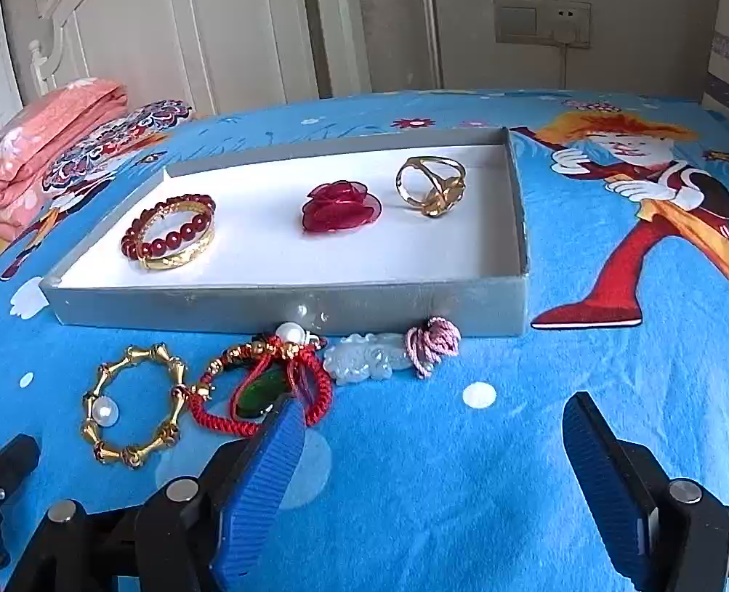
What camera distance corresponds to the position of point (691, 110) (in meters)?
0.386

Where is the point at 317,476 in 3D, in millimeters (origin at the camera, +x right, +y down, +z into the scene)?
(-18, 63, 150)

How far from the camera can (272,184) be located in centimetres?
33.0

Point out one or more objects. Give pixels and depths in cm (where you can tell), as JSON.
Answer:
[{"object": "grey tray", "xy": [285, 306], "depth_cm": 19.5}, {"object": "pearl", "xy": [105, 412], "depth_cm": 17.9}, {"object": "red cord bracelet", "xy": [262, 388]}, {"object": "pink knot", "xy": [435, 340], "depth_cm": 16.7}, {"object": "gold ring", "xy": [432, 185]}, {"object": "red bead bracelet", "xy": [166, 237]}]

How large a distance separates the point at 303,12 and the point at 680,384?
3.054 feet

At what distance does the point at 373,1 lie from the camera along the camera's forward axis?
0.750 metres

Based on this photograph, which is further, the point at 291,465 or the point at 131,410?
the point at 131,410

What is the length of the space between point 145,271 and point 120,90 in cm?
120.4

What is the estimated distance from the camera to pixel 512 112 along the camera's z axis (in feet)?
1.334

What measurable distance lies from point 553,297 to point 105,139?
2.940 ft

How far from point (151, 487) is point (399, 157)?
25.9 centimetres

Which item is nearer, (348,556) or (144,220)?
(348,556)

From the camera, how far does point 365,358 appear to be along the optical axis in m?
0.176

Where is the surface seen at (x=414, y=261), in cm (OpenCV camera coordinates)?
(2.6, -1.8, 23.2)

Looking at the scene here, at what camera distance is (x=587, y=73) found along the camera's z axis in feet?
2.161

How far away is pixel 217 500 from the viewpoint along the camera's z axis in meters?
0.076

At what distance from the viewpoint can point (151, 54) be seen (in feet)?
3.344

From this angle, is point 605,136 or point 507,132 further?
point 605,136
